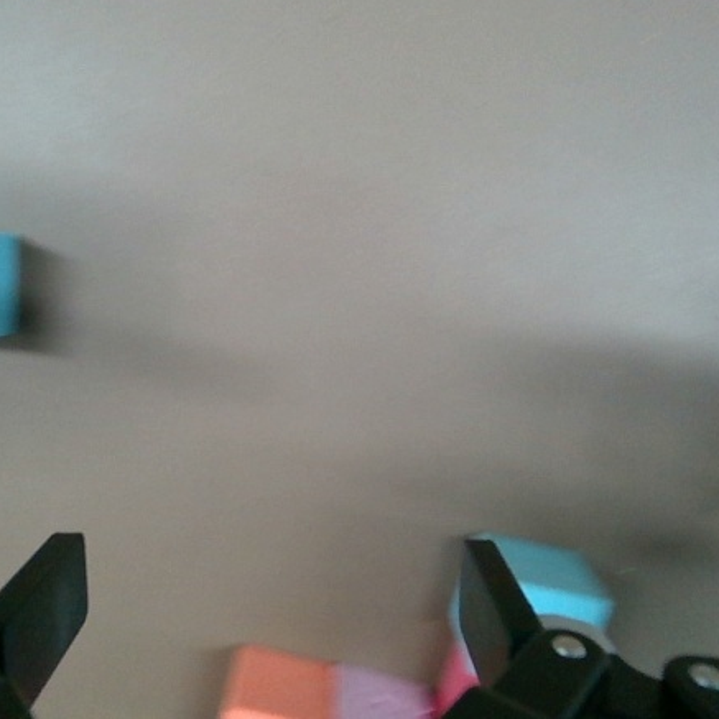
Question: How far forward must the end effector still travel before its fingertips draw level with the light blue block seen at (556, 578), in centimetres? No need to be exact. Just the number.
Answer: 19

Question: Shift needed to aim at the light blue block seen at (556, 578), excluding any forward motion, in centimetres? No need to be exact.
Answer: right 15, down 10

